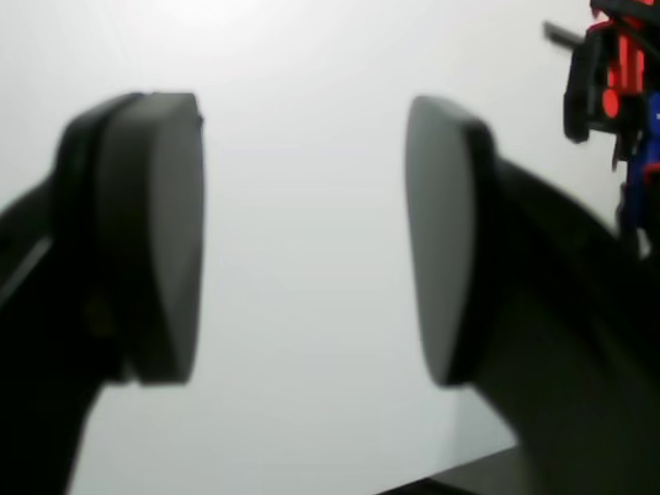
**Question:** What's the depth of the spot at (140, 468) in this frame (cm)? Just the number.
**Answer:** 29.9

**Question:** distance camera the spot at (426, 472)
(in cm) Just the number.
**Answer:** 43.1

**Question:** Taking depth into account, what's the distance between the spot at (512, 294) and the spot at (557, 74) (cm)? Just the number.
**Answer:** 51.9

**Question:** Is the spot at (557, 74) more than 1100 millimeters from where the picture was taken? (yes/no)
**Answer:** No.

